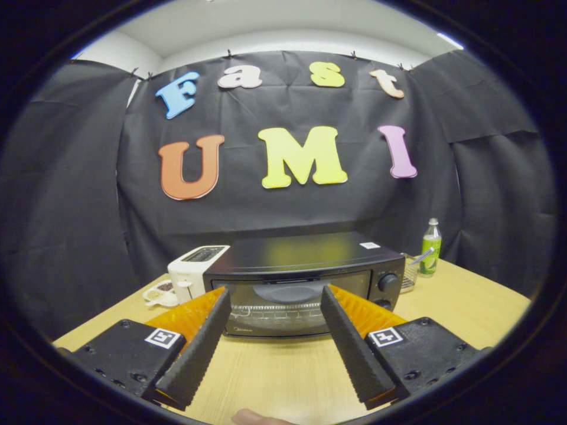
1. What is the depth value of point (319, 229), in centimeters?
70.7 cm
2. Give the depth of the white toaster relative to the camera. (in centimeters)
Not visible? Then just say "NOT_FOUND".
33.3 cm
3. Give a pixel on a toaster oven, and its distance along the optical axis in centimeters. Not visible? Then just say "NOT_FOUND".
(302, 284), 23.8 cm
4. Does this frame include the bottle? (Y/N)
Y
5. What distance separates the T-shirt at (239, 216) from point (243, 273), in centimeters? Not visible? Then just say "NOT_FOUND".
NOT_FOUND
